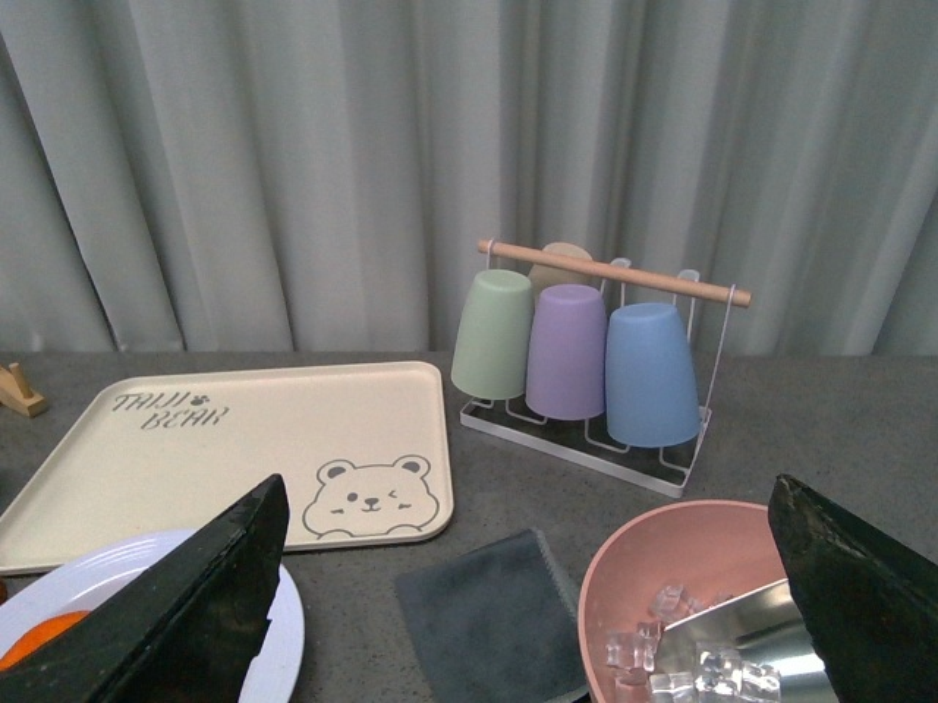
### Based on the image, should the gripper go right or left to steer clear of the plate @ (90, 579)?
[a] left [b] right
[b] right

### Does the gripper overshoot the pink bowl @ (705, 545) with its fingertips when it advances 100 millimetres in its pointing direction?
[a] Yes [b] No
[b] No

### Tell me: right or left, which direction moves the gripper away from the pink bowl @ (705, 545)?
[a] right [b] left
[b] left

